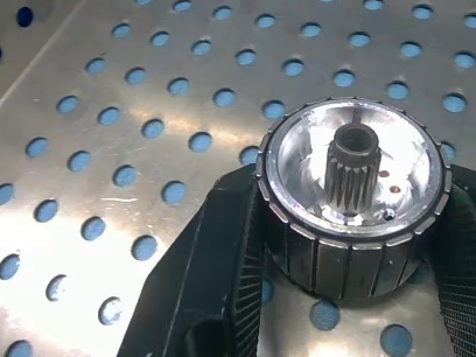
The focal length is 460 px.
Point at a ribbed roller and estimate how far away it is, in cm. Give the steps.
Position in the image: (349, 183)
Edge pixels: (302, 286), (384, 104)
Span in the image = √((384 − 302)² + (286 − 104)²) = 200 px
True span ≈ 3.9 cm
Depth = focal length × true span / span in the image = 460 × 3.9 / 200 = 9.0 cm
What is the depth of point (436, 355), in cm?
9.3
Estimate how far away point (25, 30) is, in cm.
14.5
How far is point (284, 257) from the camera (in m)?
0.09
